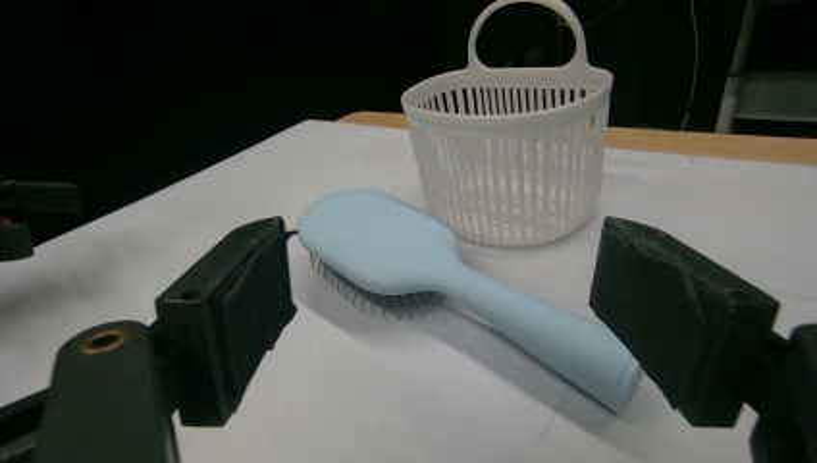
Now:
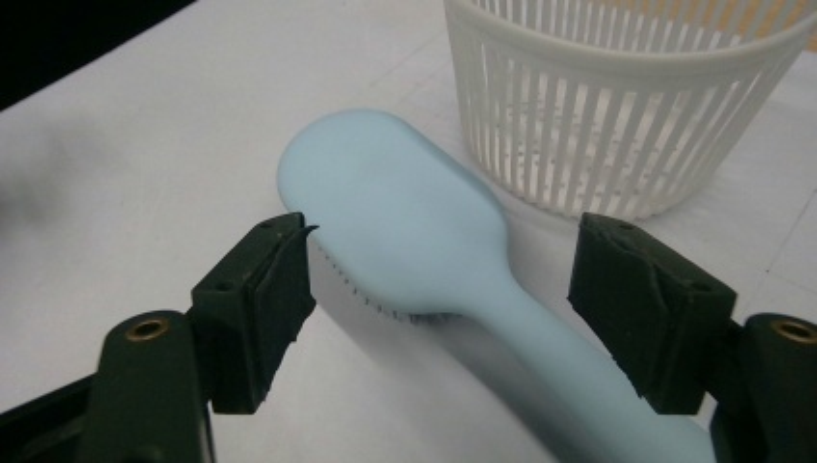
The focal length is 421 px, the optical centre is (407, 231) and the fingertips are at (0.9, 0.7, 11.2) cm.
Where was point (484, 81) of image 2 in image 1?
[439, 156]
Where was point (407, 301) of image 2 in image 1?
[389, 285]
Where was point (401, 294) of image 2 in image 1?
[387, 277]
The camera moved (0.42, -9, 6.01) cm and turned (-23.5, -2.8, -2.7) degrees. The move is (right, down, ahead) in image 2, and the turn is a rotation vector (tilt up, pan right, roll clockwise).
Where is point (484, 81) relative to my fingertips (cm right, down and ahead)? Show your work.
Same point in image 1: (439, 156)
Lens distortion: small
Corrected for the turn = (439, 156) rotated by (23.5, 2.8, 2.7) degrees = (477, -47)
Parallax in y = -47 - 81 = -128 px
Pixels from centre = -47 - 231 = -278 px
Depth = (focal length * move down - pixels from centre * move ahead) / parallax = (421 * (-9) - (-278) * 6.01) / (-128) = (-3789 - (-1670.78)) / (-128) = -2118.22 / (-128) = 16.5 cm
Right of the camera = (x - centre x) * depth / focal length = (484 - 407) * 16.5 / 421 = 3.0 cm
Down from the camera = (y - centre y) * depth / focal length = (81 - 231) * 16.5 / 421 = -5.9 cm
Offset = (right, down, depth) - fingertips = (3.0, -5.9, 16.5) - (0.9, 0.7, 11.2) = (2.1, -6.6, 5.3) cm
Is that point where the fingertips would close? no
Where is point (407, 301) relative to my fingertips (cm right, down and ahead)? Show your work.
Same point in image 1: (389, 285)
Lens distortion: small
Corrected for the turn = (389, 285) rotated by (23.5, 2.8, 2.7) degrees = (411, 108)
Parallax in y = 108 - 301 = -193 px
Pixels from centre = 108 - 231 = -123 px
Depth = (focal length * move down - pixels from centre * move ahead) / parallax = (421 * (-9) - (-123) * 6.01) / (-193) = (-3789 - (-739.23)) / (-193) = -3049.77 / (-193) = 15.8 cm
Right of the camera = (x - centre x) * depth / focal length = (407 - 407) * 15.8 / 421 = 0.0 cm
Down from the camera = (y - centre y) * depth / focal length = (301 - 231) * 15.8 / 421 = 2.6 cm
Offset = (right, down, depth) - fingertips = (0.0, 2.6, 15.8) - (0.9, 0.7, 11.2) = (-0.9, 1.9, 4.6) cm
Is that point where the fingertips would close? no
